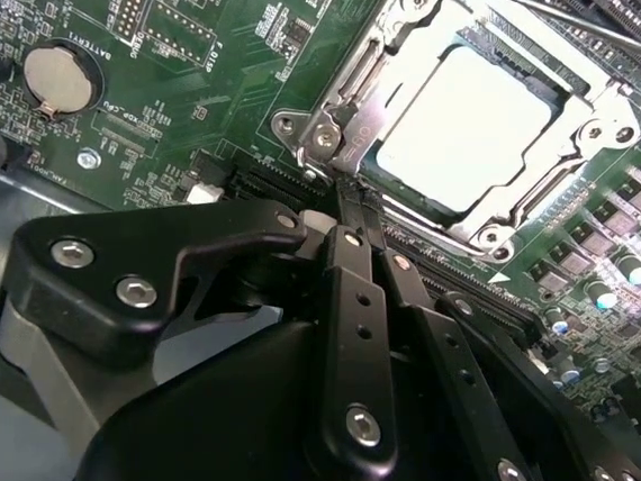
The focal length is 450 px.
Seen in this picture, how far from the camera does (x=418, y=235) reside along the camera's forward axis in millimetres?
166

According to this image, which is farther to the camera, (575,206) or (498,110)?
(575,206)

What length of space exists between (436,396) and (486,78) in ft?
0.30

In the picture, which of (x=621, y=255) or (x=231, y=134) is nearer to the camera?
(x=231, y=134)

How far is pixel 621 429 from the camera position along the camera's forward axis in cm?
20.8

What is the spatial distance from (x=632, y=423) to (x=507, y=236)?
114 mm

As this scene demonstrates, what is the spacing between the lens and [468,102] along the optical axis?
13.1 cm

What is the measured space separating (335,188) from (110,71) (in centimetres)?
7.9

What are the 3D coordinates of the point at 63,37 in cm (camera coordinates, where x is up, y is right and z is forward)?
(6.1, -7.7, 13.0)

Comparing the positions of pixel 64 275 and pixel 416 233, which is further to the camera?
pixel 416 233

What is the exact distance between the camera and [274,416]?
66 millimetres

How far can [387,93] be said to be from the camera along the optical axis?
5.15 inches

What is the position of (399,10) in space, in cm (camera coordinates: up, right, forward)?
(6.2, 2.2, 12.0)

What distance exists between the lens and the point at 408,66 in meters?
0.13

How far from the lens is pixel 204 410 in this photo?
6.2cm

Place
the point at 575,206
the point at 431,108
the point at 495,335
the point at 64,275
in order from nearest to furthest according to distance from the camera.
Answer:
the point at 64,275, the point at 495,335, the point at 431,108, the point at 575,206

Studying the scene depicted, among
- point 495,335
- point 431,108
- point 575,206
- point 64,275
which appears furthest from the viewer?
point 575,206

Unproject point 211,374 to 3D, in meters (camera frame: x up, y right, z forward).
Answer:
(-0.020, -0.016, 0.068)

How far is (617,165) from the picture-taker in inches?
5.85

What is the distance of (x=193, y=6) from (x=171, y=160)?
1.96 inches

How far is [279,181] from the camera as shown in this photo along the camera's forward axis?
15.3 centimetres

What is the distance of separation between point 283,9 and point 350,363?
0.333 ft

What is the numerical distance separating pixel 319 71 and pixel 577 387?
0.19 m
